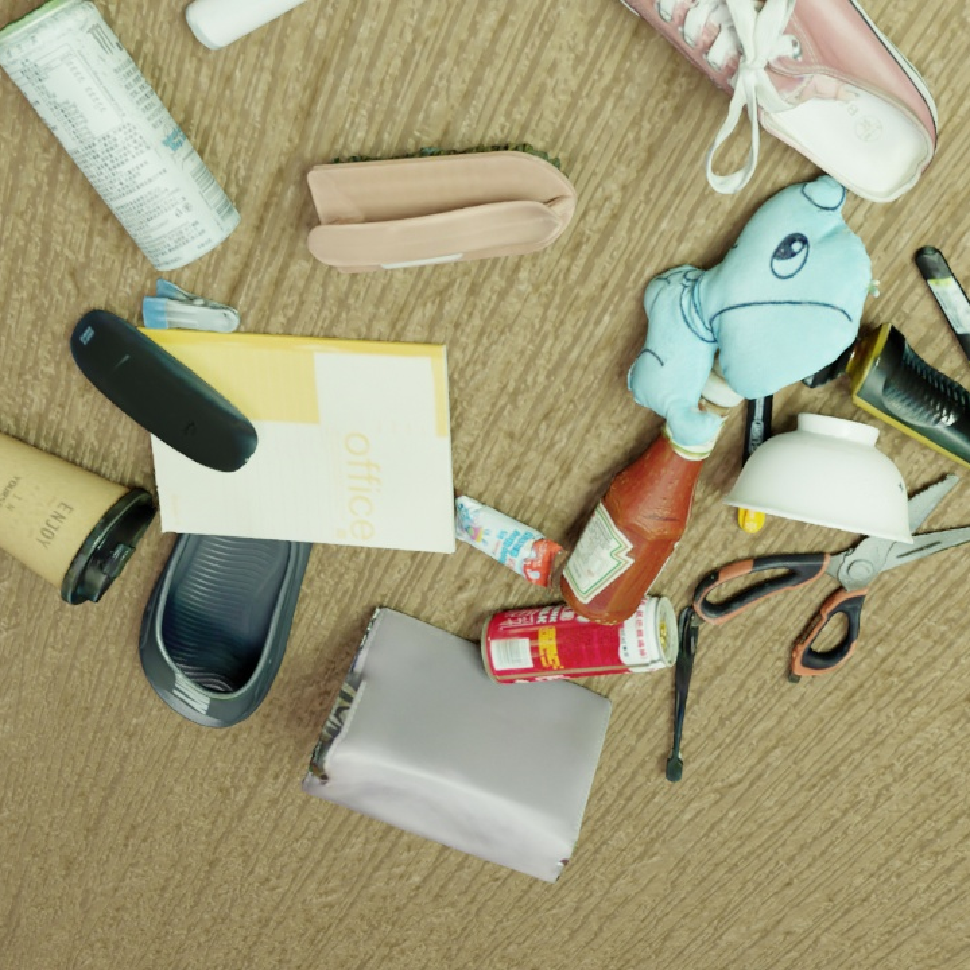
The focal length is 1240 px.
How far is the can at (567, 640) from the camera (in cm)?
88.6
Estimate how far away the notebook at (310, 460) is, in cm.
81.3
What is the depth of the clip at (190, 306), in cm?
77.6
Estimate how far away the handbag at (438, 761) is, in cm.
91.1
